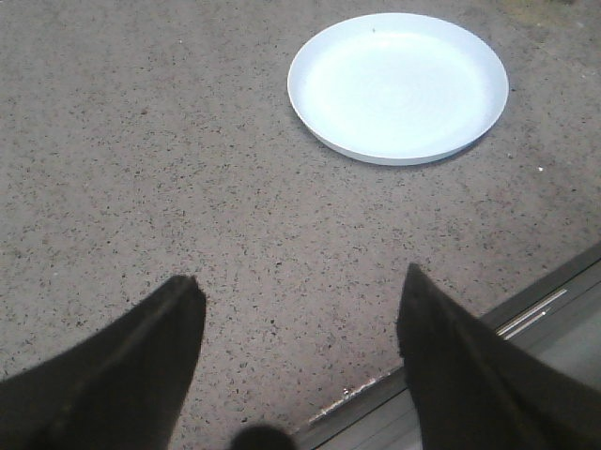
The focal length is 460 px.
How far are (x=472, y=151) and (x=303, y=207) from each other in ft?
0.465

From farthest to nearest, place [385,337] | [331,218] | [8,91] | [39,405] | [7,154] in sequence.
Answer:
[8,91] → [7,154] → [331,218] → [385,337] → [39,405]

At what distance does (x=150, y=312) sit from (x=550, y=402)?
0.238 feet

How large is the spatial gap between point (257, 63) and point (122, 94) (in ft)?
0.426

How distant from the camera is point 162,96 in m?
0.428

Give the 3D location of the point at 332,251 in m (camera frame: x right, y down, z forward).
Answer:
(0.022, 0.033, 0.322)

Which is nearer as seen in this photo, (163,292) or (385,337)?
(163,292)

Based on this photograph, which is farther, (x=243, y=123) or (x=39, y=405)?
(x=243, y=123)

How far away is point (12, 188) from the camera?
0.376 meters

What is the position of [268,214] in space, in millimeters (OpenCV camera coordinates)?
(-25, 8, 344)

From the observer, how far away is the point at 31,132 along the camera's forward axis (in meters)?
0.412

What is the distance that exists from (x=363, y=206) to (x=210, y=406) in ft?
0.553

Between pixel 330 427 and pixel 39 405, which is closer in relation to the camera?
pixel 39 405

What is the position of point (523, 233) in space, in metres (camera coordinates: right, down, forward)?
(0.154, 0.021, 0.320)

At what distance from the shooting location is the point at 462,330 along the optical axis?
0.289 ft

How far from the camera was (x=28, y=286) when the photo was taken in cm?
32.4

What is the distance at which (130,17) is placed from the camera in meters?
0.506

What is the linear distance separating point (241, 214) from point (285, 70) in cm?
16.4

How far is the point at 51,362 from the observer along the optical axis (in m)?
0.075

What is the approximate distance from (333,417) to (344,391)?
1.5 centimetres

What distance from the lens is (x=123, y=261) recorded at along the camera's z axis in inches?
12.98

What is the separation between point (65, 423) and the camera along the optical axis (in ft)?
0.208

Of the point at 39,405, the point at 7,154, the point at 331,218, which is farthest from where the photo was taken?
the point at 7,154
